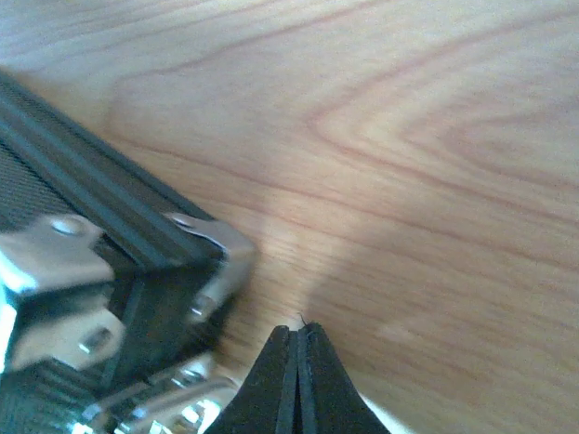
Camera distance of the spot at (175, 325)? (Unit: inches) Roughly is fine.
3 in
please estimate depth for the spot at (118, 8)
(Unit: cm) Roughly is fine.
14 cm
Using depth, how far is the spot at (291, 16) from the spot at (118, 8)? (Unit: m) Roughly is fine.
0.08 m
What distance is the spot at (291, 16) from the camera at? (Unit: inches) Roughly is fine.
4 in
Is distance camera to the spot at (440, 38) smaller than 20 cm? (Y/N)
Y
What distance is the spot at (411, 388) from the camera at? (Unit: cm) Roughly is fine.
9 cm
